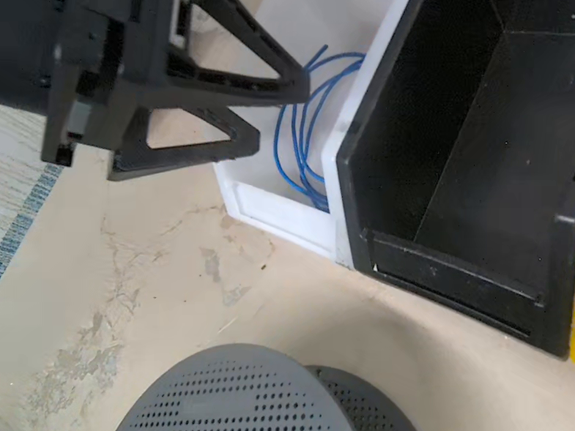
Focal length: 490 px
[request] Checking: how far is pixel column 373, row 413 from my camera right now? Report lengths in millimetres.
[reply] 263
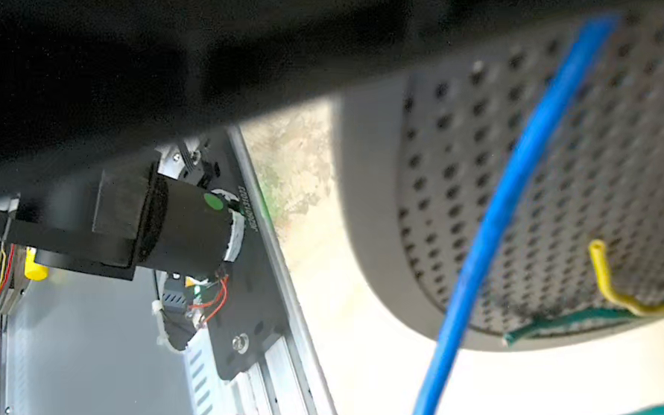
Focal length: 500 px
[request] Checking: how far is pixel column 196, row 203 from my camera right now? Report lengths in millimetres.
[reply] 361
